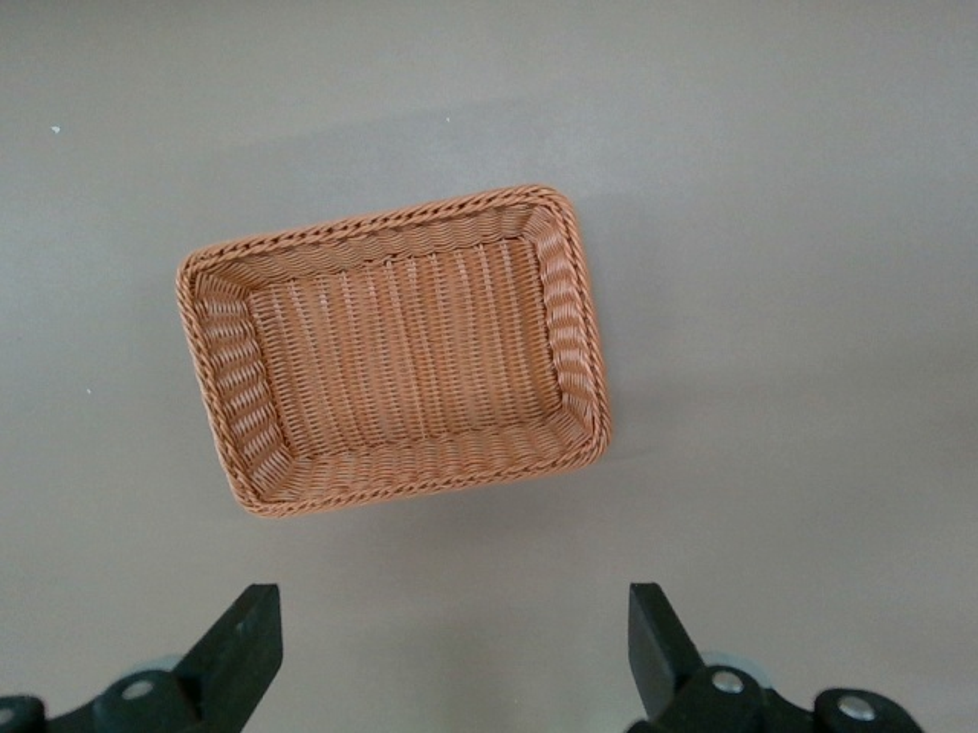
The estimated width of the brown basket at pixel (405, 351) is 242 millimetres.
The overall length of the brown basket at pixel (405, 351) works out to 343 millimetres.
